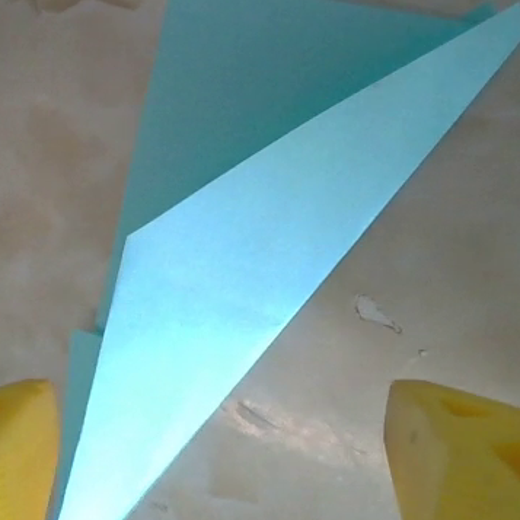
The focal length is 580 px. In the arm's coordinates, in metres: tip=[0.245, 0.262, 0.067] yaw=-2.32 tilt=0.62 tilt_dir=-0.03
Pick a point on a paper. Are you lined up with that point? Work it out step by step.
Paper: at (296, 107)
Going straight down, the gripper lands at: (317, 332)
Gap right in the image ≈ -0.002 m
Gap up in the image ≈ 0.055 m
Image right, in the arm's axes = (cos(yaw), sin(yaw)) = (cos(-2.32), sin(-2.32)) = (-0.681, -0.732)
Image up, in the arm's axes = (-sin(yaw), cos(yaw)) = (0.732, -0.681)
Move = gap right · image right + gap up · image up = -0.002 · (-0.681, -0.732) + 0.055 · (0.732, -0.681) = (0.042, -0.036) m
Target = tip + move = (0.245, 0.262) + (0.042, -0.036) = (0.287, 0.226) m
Length of the move = √(0.042² + (-0.036)²) = 0.055 m
Lined up (within 0.02 m)? 0.055 ≥ 0.02, so no
